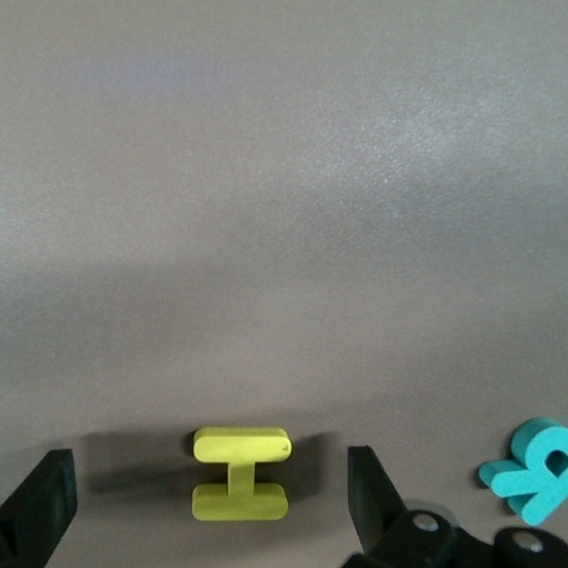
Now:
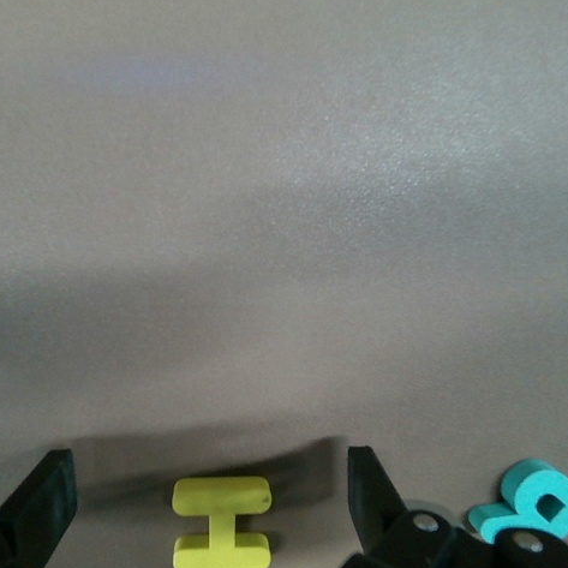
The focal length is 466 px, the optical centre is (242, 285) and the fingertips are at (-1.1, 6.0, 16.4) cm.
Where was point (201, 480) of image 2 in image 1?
[221, 428]
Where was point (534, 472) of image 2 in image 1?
[544, 429]
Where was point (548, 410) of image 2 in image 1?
[558, 370]
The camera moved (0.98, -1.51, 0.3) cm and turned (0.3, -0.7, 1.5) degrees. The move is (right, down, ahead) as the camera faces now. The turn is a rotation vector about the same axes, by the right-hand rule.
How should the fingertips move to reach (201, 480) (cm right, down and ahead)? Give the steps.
Same point in image 1: (221, 428)
Lens distortion: small
Corrected for the turn = (221, 428) rotated by (-0.3, 0.7, -1.5) degrees = (230, 431)
Shift in y = 431 − 480 = -49 px
Pixels from centre = 431 − 285 = 146 px
Depth = (focal length × move down − pixels from centre × move ahead) / shift = (466 × (-1.51) − 146 × 0.3) / (-49) = (-703.66 − 43.8) / (-49) = -747.46 / (-49) = 15.3 cm
Right of the camera = (x − centre x) × depth / focal length = (201 − 242) × 15.3 / 466 = -1.3 cm
Down from the camera = (y − centre y) × depth / focal length = (480 − 285) × 15.3 / 466 = 6.4 cm
Offset = (right, down, depth) − fingertips = (-1.3, 6.4, 15.3) − (-1.1, 6.0, 16.4) = (-0.2, 0.4, -1.1) cm
Between the fingers? yes
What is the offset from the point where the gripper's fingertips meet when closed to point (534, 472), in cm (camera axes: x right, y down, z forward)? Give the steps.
Same point in image 1: (544, 429)
Lens distortion: small
Corrected for the turn = (544, 429) rotated by (-0.3, 0.7, -1.5) degrees = (556, 425)
Shift in y = 425 − 472 = -47 px
Pixels from centre = 425 − 285 = 140 px
Depth = (focal length × move down − pixels from centre × move ahead) / shift = (466 × (-1.51) − 140 × 0.3) / (-47) = (-703.66 − 42) / (-47) = -745.66 / (-47) = 15.9 cm
Right of the camera ≈ 10.1 cm
Down from the camera ≈ 6.5 cm
Offset = (right, down, depth) − fingertips = (10.1, 6.5, 15.9) − (-1.1, 6.0, 16.4) = (11.2, 0.5, -0.5) cm
Between the fingers? no
